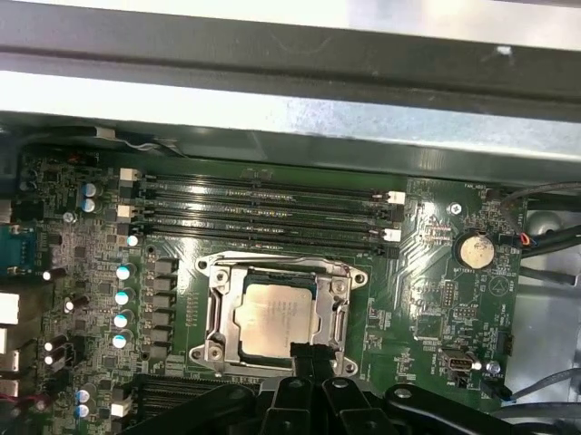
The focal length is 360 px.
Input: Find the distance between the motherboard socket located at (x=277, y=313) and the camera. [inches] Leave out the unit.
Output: 8.3
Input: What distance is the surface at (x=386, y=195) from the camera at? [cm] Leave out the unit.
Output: 20.3
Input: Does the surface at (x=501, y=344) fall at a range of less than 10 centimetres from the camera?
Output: no
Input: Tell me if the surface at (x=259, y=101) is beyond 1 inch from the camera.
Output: yes
